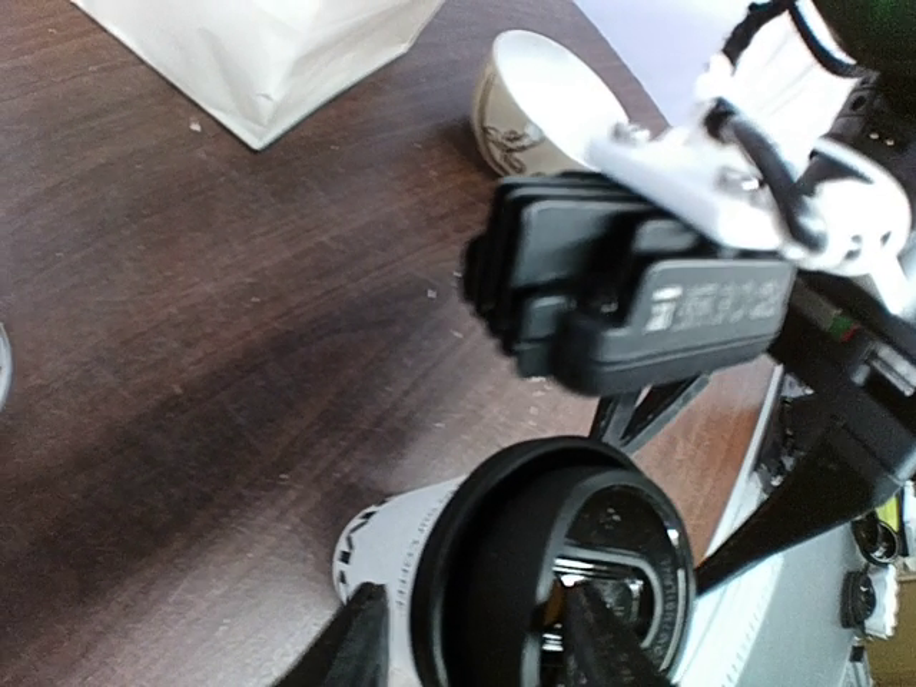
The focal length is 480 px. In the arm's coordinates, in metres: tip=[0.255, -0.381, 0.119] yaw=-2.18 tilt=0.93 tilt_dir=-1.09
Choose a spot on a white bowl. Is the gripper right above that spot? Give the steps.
White bowl: at (517, 120)
Spot straight below the gripper: (475, 606)
Gap right in the image ~ 0.057 m
Gap up in the image ~ 0.221 m
Image right, in the arm's axes = (cos(yaw), sin(yaw)) = (cos(-2.18), sin(-2.18)) = (-0.572, -0.820)
Image up, in the arm's axes = (-sin(yaw), cos(yaw)) = (0.820, -0.572)
Move = gap right * image right + gap up * image up = 0.057 * (-0.572, -0.820) + 0.221 * (0.820, -0.572) = (0.149, -0.173) m
New position = tip + move = (0.255, -0.381) + (0.149, -0.173) = (0.404, -0.554) m
Distance to move = sqrt(0.149**2 + (-0.173)**2) = 0.228 m
Lined up (within 0.02 m)? 0.228 >= 0.02, so no
